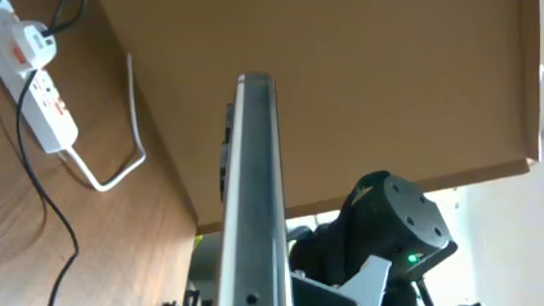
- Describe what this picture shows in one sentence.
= A grey metal bar and a black cylindrical device with a green light stand in front of a large brown panel, with a white power strip and cables on a wood-look surface at the left.
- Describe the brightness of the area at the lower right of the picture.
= Very bright and washed out
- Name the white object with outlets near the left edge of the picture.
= A power strip
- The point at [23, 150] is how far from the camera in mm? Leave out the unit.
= 474
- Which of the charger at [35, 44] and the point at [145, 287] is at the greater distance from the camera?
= point at [145, 287]
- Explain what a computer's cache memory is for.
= It keeps frequently used data close to the processor so it can be accessed quickly.
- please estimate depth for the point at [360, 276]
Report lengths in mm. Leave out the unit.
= 201
